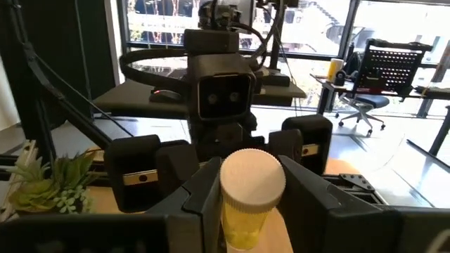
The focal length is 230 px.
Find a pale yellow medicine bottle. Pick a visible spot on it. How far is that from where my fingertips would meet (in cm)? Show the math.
Where the fingertips would meet: pixel (251, 165), depth ≈ 10.9 cm
Pale yellow medicine bottle: pixel (252, 172), depth ≈ 8.5 cm
Forward = object depth − fingertip depth = 8.5 − 10.9 = -2.4 cm
Right of the fingertips ≈ -0.2 cm
Down from the fingertips ≈ -0.1 cm
Straight-line distance = √(forward² + right² + down²) = √((-2.4)² + (-0.2)² + (-0.1)²) = 2.4 cm
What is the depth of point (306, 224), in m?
0.070
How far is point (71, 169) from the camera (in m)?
0.390
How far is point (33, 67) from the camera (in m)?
0.402
